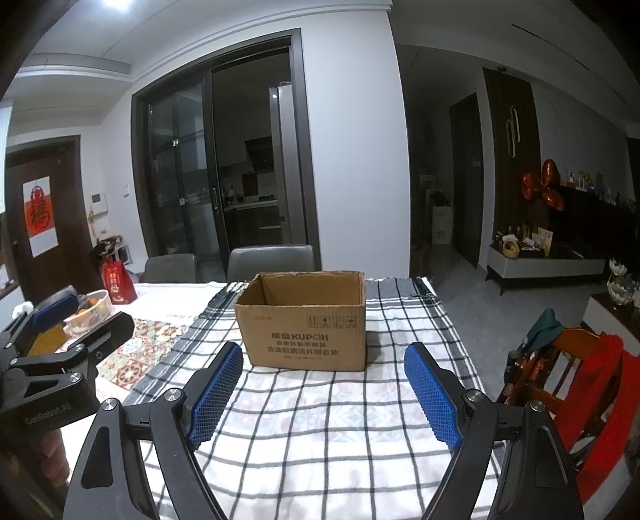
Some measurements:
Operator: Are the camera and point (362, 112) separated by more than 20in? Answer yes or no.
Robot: Yes
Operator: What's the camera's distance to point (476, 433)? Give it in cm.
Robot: Roughly 5.8cm
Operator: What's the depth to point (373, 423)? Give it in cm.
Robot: Roughly 33.5cm
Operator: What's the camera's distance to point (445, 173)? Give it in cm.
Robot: Roughly 314.5cm
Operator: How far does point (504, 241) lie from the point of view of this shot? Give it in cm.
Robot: Roughly 186.9cm
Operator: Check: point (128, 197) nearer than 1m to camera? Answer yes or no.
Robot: No
